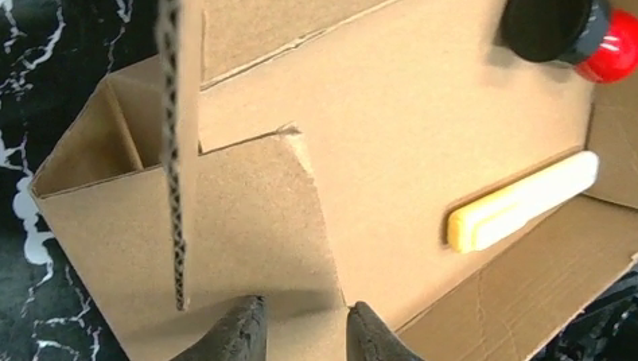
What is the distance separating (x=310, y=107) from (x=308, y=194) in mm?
98

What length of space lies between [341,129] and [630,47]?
0.15 meters

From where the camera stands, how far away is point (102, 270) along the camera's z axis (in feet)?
0.45

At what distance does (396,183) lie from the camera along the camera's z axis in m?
0.27

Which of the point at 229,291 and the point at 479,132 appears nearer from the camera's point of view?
the point at 229,291

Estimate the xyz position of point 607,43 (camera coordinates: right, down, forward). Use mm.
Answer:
(132, -62, 273)

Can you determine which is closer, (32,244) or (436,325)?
(32,244)

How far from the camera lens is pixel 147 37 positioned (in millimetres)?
180

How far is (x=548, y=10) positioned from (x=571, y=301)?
15.0 centimetres

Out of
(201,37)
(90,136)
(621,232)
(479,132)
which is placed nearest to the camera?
(201,37)

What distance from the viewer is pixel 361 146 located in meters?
0.24

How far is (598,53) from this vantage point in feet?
0.90

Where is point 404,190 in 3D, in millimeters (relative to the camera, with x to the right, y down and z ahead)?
(39, 5, 270)

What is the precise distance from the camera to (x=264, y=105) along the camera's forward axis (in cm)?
21.0

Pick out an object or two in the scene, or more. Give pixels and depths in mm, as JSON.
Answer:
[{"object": "pale yellow stick", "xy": [522, 200], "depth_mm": 311}]

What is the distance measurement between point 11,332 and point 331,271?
112 mm

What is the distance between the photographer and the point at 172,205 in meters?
0.13

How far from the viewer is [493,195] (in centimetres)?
30.3
